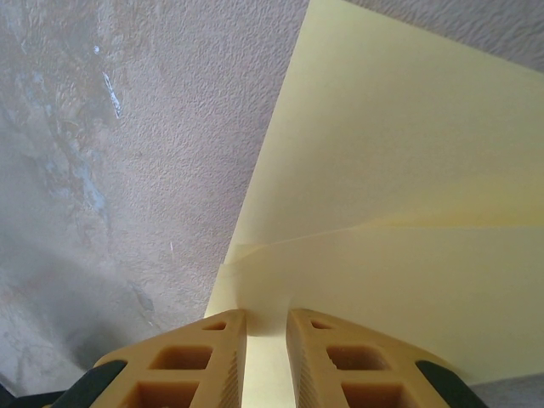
> Which of pixel (45, 166) and the paper plane at (399, 195) is at the front, depth-wise?
paper plane at (399, 195)
> So is pixel (166, 202) further from the camera than 16 cm, would you say?
Nope
> I'd like the distance from the camera to pixel (150, 51). I need it in cm. Just the number.
8.1
> From the camera, how far is pixel (150, 167)? I need it in cm. Just the number.
9.8
> What's the distance between pixel (340, 184) and the paper plane at (399, 195)? I need it in cm. Just the number.
1.1
